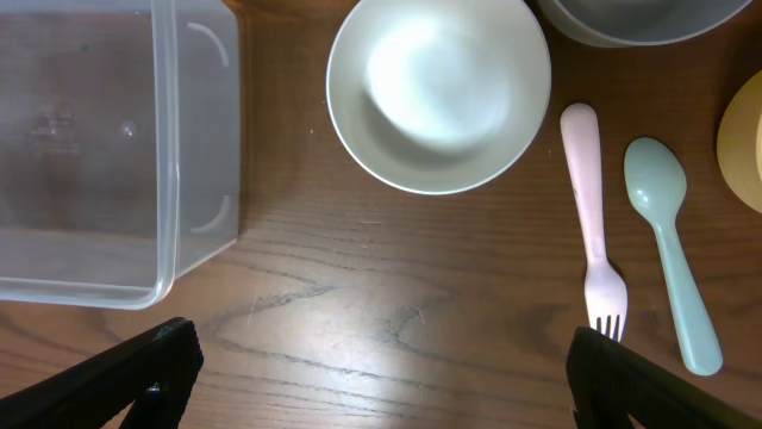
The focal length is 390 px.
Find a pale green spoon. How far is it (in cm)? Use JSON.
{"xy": [669, 240], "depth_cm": 24.2}
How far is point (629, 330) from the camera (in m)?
0.256
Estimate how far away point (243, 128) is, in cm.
26.9
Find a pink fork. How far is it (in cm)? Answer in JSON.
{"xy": [592, 215], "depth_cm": 24.6}
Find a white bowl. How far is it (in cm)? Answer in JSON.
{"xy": [439, 88], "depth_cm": 24.9}
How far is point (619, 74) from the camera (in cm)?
23.7
